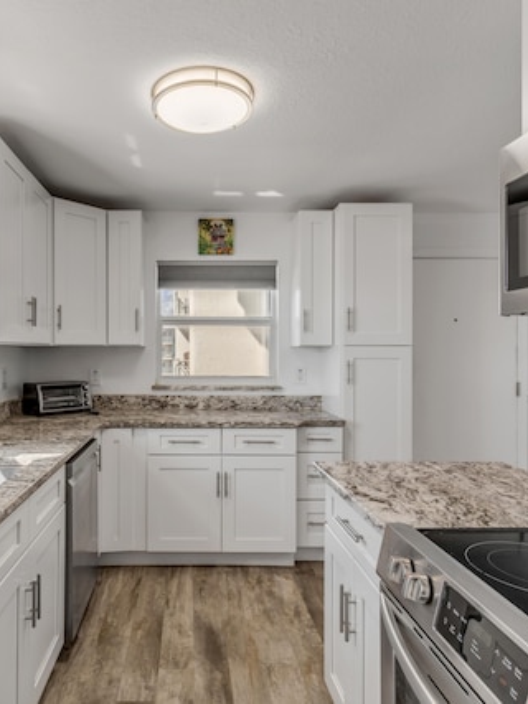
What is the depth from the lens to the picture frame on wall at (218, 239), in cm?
353.5
